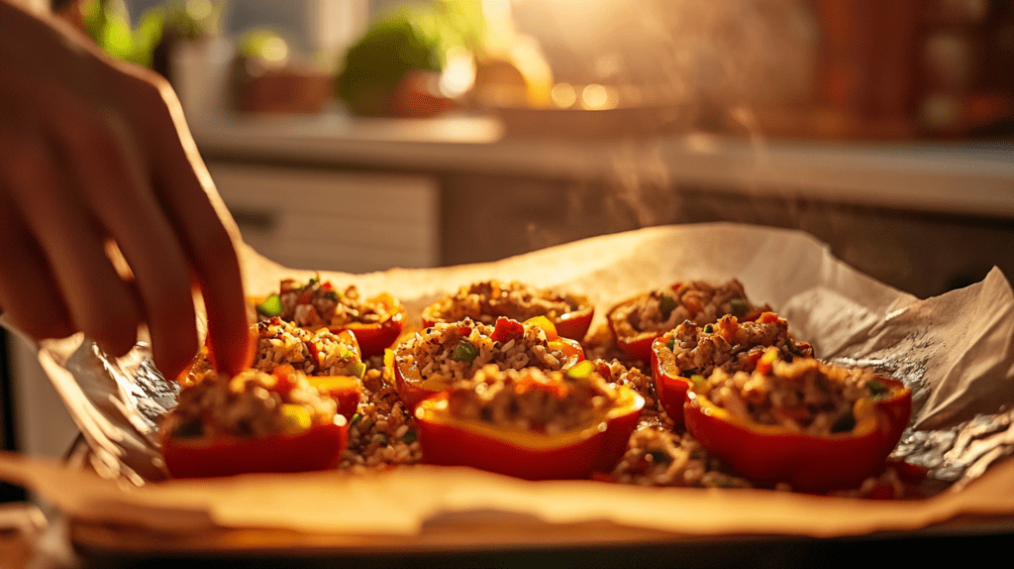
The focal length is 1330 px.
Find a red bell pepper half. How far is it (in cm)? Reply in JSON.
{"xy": [801, 447], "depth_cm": 50.3}
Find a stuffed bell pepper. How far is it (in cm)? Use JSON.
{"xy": [800, 422], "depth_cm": 50.9}
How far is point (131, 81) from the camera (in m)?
0.466
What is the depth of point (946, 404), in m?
0.556
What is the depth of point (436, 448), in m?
0.525
